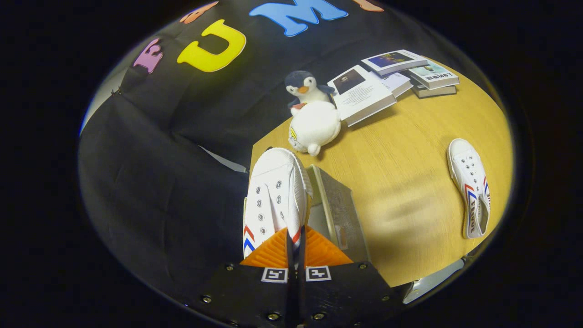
The grey storage box @ (334, 212) appears at a camera distance of 0.198 m.
The camera sees the white canvas shoe @ (273, 195) at a depth of 0.151 m.
Taking depth into account, pixel (402, 127) and the wooden table @ (401, 151) are 0.080 m apart.
The grey storage box @ (334, 212) and the white canvas shoe @ (273, 195) sit about 0.099 m from each other.
The distance from the camera to the wooden table @ (401, 151) is 0.294 m.
